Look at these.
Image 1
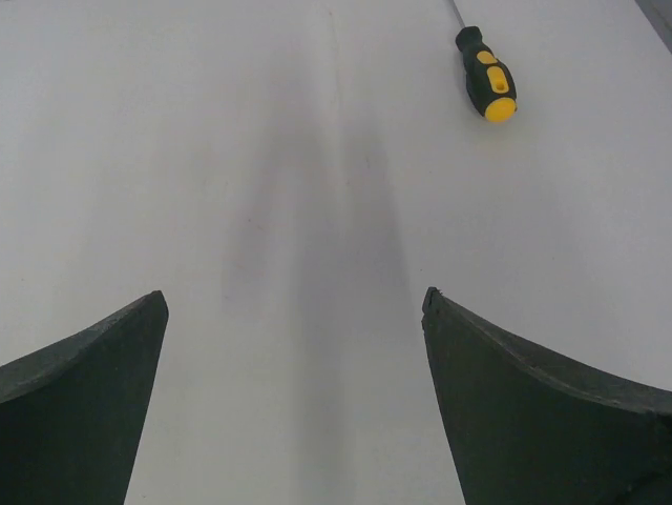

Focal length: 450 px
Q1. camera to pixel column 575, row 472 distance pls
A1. 7.2 cm

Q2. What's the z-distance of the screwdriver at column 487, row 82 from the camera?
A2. 27.6 cm

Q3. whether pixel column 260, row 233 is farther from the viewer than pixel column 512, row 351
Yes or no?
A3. Yes

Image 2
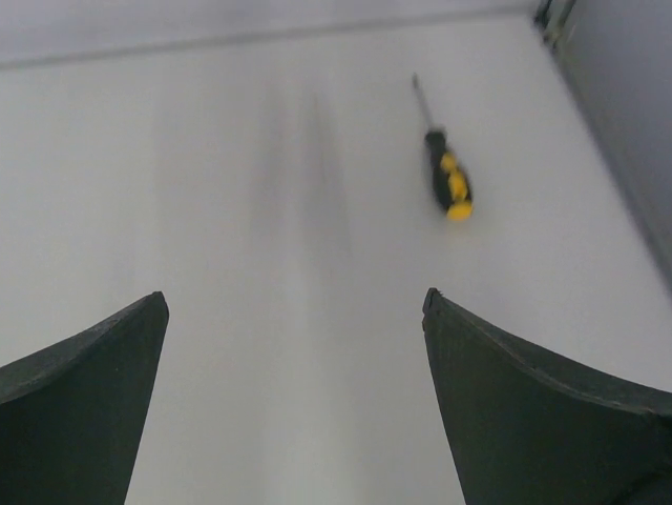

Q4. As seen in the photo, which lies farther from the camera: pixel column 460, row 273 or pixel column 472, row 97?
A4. Pixel column 472, row 97

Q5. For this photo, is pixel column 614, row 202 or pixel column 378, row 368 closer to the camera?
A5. Pixel column 378, row 368

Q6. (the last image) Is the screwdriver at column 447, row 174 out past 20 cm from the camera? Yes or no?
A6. Yes

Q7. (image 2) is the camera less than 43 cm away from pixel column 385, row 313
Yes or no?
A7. Yes

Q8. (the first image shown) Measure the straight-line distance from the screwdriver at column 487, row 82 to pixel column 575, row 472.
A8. 25.0 cm

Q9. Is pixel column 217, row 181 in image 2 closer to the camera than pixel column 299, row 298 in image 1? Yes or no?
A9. No

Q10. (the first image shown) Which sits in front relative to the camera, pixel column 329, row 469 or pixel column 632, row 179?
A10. Pixel column 329, row 469

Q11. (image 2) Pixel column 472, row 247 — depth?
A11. 33.6 cm

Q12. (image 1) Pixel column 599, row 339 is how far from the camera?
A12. 22.8 cm

